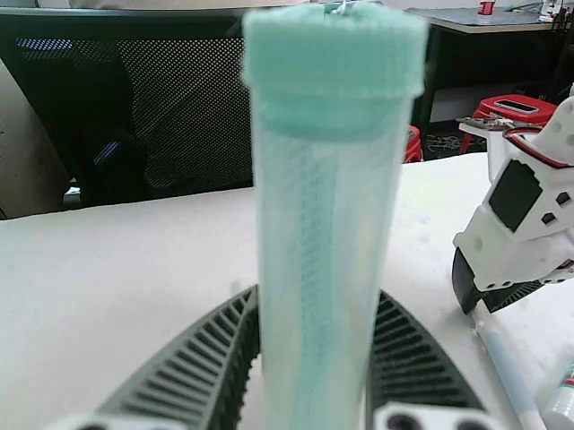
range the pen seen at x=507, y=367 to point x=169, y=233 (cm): 30.4
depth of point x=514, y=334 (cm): 30.6
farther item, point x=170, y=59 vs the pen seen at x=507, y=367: point x=170, y=59
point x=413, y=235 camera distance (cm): 41.8
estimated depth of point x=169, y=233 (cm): 39.7
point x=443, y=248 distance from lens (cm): 39.7
